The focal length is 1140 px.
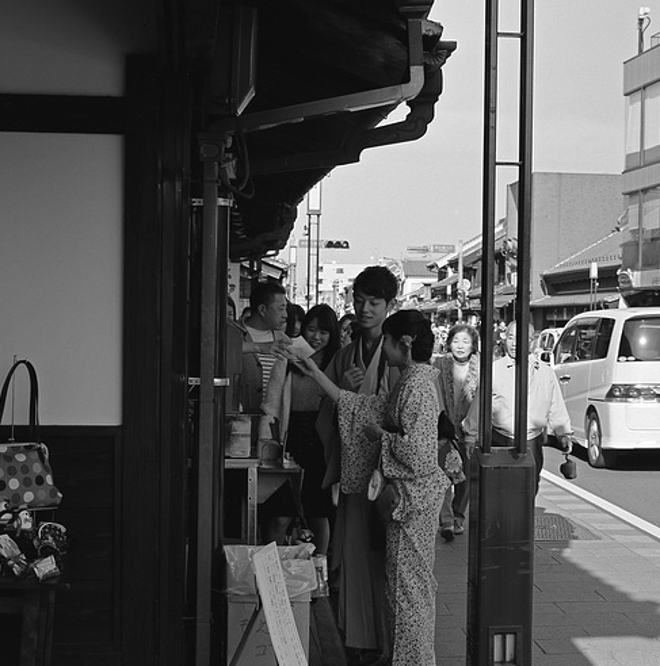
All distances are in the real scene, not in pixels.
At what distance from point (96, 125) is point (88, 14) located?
16.9 inches

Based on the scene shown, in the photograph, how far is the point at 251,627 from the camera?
4.33m

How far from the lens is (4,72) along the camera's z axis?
14.5ft

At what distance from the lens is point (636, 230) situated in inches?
1666

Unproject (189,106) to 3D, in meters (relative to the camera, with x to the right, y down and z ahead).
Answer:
(-0.55, -0.89, 4.50)

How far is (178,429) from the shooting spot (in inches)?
176

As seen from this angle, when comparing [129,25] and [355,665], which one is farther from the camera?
[355,665]

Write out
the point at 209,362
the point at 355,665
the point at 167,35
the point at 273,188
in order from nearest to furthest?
the point at 167,35 < the point at 209,362 < the point at 355,665 < the point at 273,188

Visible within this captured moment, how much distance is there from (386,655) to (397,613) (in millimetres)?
618

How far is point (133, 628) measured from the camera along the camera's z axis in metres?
4.40

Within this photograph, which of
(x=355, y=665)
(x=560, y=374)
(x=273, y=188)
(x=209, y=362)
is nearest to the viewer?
(x=209, y=362)

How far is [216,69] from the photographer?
193 inches

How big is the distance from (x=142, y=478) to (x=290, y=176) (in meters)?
6.13

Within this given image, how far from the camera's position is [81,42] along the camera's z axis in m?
4.43

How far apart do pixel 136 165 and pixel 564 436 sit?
5126mm

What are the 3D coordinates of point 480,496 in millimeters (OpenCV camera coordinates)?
(582, 631, 4387)

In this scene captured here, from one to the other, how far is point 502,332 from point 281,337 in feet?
24.1

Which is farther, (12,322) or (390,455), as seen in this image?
(390,455)

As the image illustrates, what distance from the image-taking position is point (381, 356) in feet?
19.5

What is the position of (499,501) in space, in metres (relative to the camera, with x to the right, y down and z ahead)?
(0.65, 0.65, 4.38)

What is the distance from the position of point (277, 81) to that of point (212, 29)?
3.54 metres

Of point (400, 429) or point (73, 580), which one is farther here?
point (400, 429)

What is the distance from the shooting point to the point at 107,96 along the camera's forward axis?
14.5 feet
